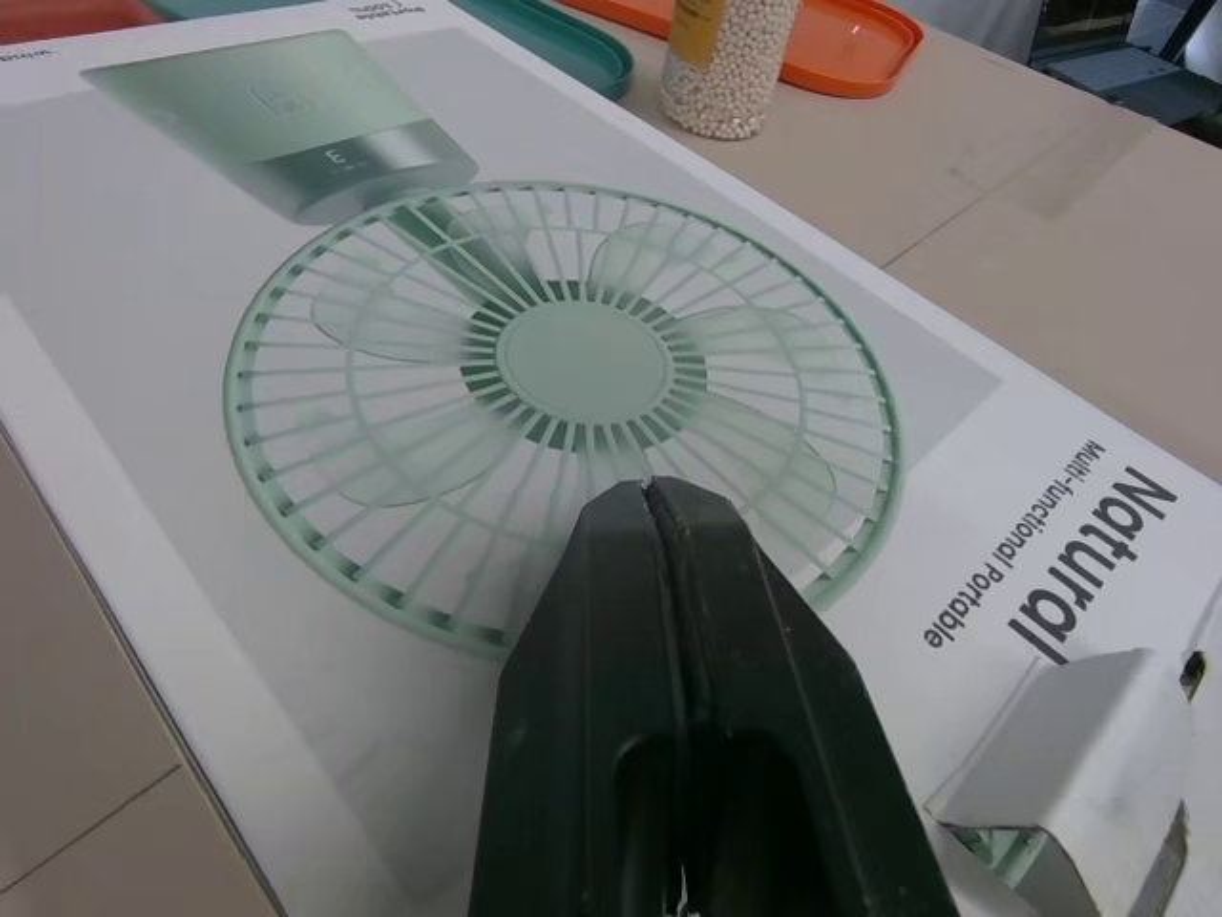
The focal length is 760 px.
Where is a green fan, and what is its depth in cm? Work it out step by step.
Position in the image: (478, 354)
Endpoints: (237, 457), (873, 359)
Size in the image = √((873 - 237)² + (457 - 359)²) = 644 px
True size ≈ 11.1 cm
Distance from the camera = focal length · true size / size in the image = 760 · 11.1 / 644 = 13.1 cm
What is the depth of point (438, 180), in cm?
15.6
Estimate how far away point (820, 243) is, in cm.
16.4
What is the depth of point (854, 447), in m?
0.127
